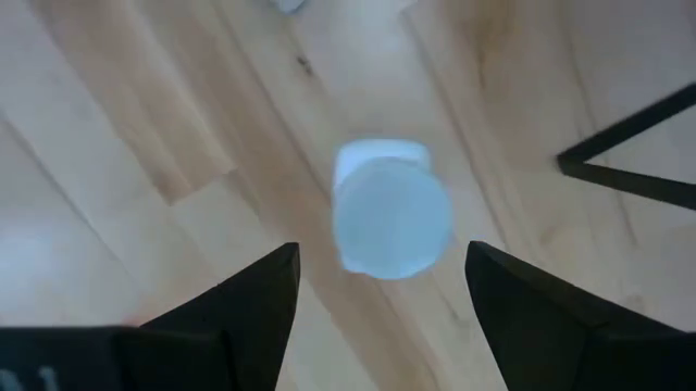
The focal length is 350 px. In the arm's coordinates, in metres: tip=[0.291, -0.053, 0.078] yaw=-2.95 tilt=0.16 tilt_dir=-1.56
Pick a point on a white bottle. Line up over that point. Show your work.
White bottle: at (393, 210)
Going straight down, the gripper lands at: (384, 251)
Gap right in the image ≈ 0.002 m
Gap up in the image ≈ 0.015 m
Image right, in the arm's axes = (cos(yaw), sin(yaw)) = (cos(-2.95), sin(-2.95)) = (-0.982, -0.190)
Image up, in the arm's axes = (-sin(yaw), cos(yaw)) = (0.190, -0.982)
Move = gap right × image right + gap up × image up = 0.002 × (-0.982, -0.190) + 0.015 × (0.190, -0.982) = (0.001, -0.015) m
New position = tip + move = (0.291, -0.053) + (0.001, -0.015) = (0.292, -0.068) m
Distance to move = √(0.001² + (-0.015)²) = 0.015 m
Lined up already (within 0.02 m)? 0.015 < 0.02, so yes
